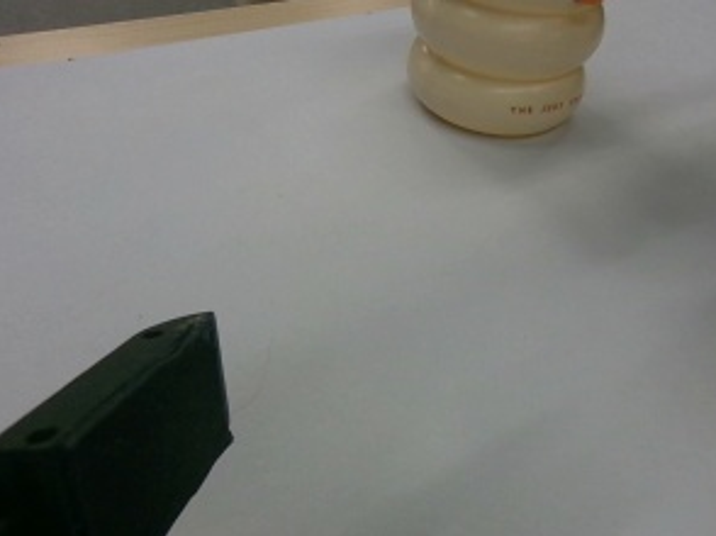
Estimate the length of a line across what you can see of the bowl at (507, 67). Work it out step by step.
Actual size ≈ 9.4 cm
Opposite edges: (407, 68), (583, 68)
Size in the image = 583 − 407 = 176 px
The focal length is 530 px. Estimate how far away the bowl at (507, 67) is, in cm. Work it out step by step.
Distance = focal length × actual size ÷ size in the image = 530 × 9.4 ÷ 176 = 28.3 cm
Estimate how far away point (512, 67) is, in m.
0.257
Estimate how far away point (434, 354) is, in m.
0.193
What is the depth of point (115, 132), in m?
0.262
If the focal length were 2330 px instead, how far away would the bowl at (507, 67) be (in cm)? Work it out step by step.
Distance = focal length × actual size ÷ size in the image = 2330 × 9.4 ÷ 176 = 124.4 cm
